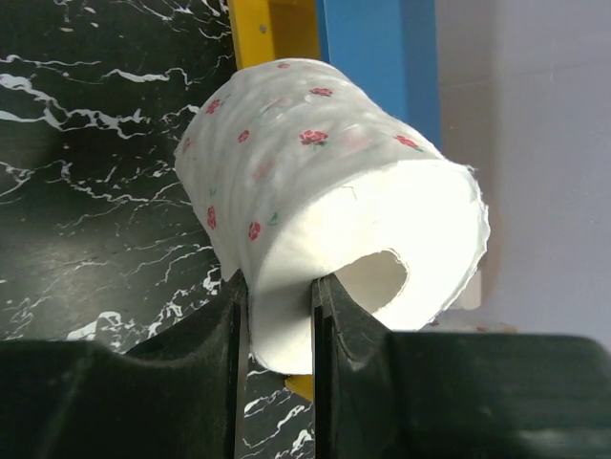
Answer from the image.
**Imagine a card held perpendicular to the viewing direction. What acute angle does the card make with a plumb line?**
46°

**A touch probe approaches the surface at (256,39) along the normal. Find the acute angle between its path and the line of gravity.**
2°

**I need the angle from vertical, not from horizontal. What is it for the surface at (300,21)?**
24°

